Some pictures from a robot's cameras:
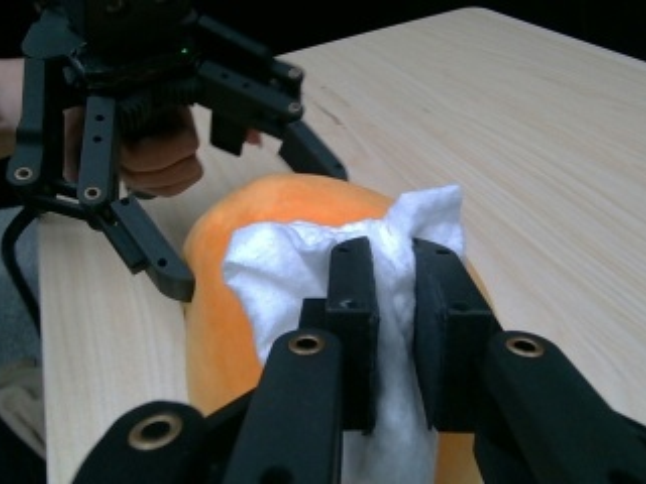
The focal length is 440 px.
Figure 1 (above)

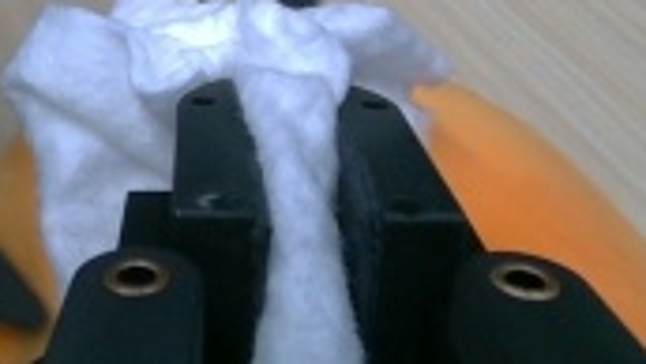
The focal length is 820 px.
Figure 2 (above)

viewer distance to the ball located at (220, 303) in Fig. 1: 0.112 meters.
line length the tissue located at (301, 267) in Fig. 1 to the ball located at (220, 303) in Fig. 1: 0.031 meters.
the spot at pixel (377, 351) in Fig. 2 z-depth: 0.078 meters.
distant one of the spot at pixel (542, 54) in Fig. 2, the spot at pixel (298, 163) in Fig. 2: The spot at pixel (542, 54) in Fig. 2.
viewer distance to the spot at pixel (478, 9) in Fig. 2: 0.335 meters.
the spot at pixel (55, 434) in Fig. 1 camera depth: 0.217 meters.
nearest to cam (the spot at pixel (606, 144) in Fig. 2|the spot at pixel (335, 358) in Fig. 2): The spot at pixel (335, 358) in Fig. 2.
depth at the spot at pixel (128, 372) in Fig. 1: 0.238 meters.
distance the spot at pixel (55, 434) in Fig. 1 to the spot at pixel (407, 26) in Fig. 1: 0.597 meters.
